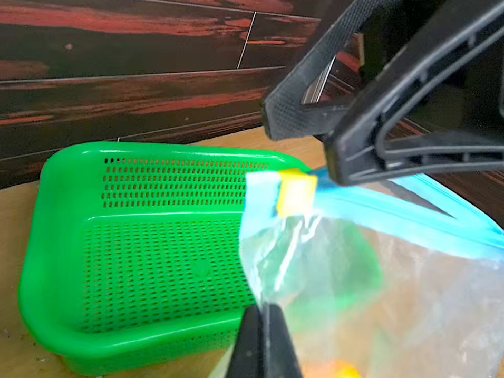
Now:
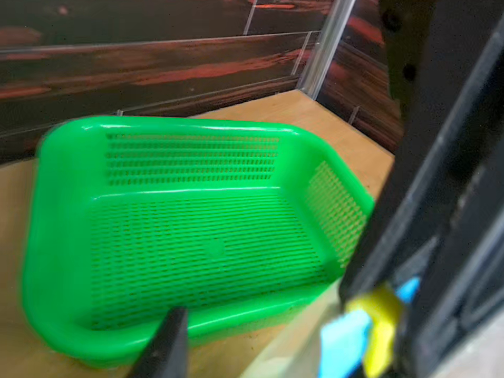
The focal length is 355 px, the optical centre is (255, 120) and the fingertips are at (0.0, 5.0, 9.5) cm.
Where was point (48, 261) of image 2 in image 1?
[45, 273]
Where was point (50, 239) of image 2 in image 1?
[47, 253]
